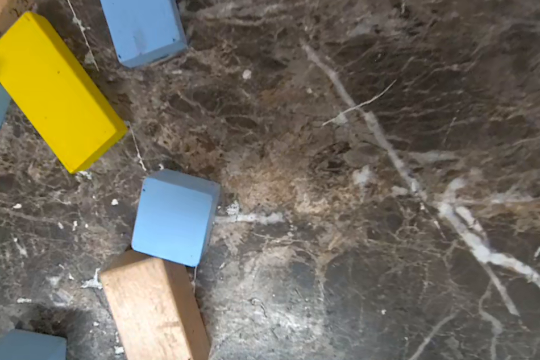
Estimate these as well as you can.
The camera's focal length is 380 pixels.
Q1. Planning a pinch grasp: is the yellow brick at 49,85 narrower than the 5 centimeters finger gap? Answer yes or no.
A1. yes

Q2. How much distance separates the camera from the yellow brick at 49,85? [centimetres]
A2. approximately 16.7 centimeters

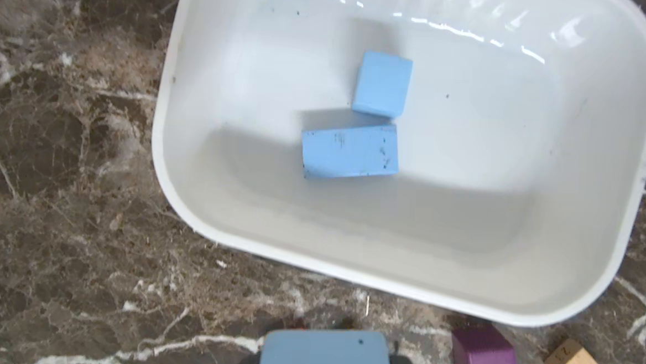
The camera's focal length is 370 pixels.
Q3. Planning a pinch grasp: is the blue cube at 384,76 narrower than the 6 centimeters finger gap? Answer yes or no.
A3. yes

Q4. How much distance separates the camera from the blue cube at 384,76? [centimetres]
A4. approximately 21.7 centimeters

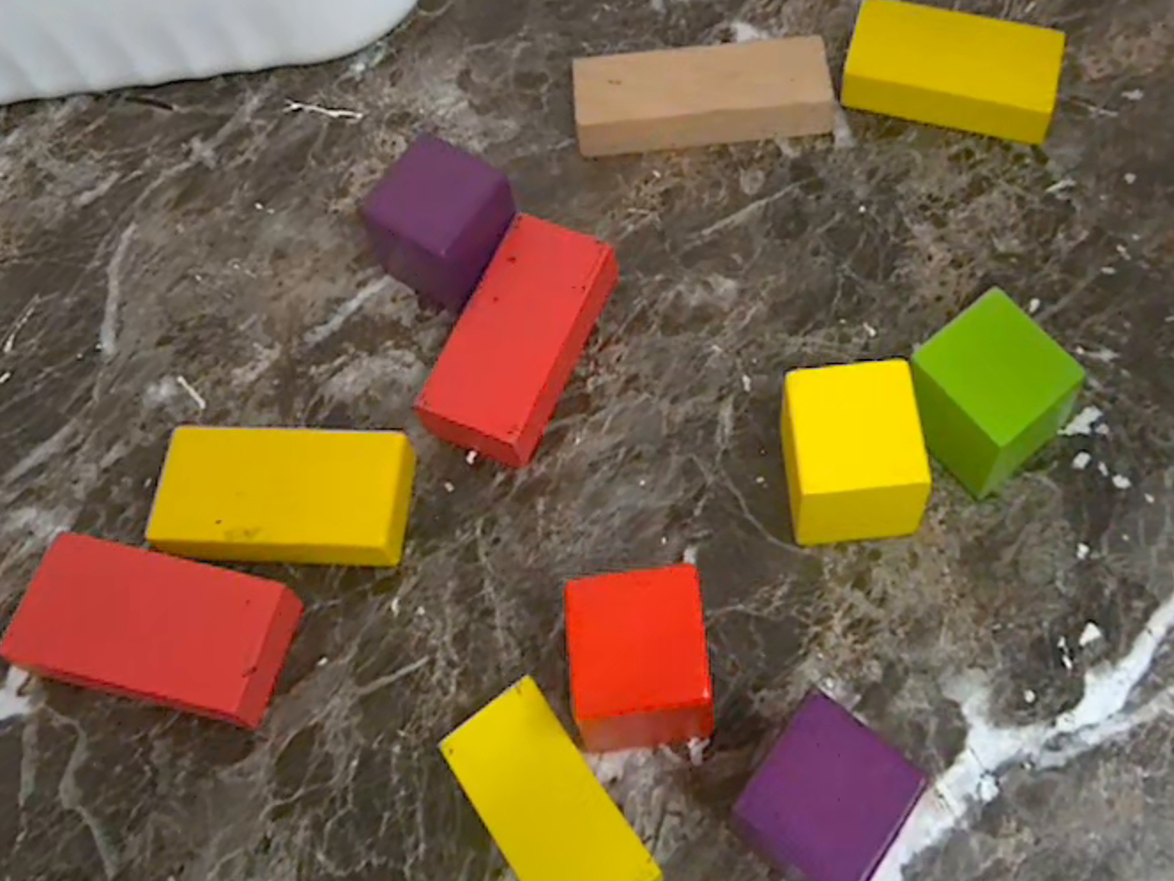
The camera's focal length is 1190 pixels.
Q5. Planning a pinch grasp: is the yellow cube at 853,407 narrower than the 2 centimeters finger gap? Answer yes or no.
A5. no

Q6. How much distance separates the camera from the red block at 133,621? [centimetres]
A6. approximately 27.5 centimeters

